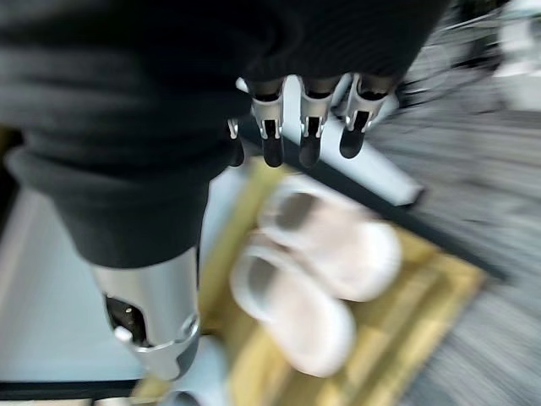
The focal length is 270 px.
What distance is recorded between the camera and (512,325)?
0.485 m

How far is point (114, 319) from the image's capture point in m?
0.062

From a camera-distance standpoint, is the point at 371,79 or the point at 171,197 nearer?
the point at 171,197

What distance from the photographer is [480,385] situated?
1.620 feet

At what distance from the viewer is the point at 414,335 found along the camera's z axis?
0.520 metres

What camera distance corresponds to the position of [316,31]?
0.182 feet

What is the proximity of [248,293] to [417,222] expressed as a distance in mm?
216

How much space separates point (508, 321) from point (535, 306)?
0.052 meters

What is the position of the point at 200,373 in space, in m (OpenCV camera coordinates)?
(-0.088, 0.242, 0.409)

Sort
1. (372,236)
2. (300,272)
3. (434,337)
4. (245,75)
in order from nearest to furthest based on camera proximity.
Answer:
(245,75), (372,236), (300,272), (434,337)

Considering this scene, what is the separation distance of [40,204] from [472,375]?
0.771 m

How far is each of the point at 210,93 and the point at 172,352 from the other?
2.57 inches

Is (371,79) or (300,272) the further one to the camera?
(300,272)

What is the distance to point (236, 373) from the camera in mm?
406

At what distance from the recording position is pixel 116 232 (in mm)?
49

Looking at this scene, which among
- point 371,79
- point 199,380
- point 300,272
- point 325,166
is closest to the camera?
point 371,79

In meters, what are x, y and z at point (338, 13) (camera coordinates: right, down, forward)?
(0.016, -0.039, 0.052)

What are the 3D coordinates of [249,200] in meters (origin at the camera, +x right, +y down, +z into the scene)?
(-0.013, -0.026, 0.431)

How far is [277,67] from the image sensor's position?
0.221 ft

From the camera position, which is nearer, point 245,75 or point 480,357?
point 245,75

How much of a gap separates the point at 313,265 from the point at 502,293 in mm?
465

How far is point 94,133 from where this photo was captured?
4.2 centimetres
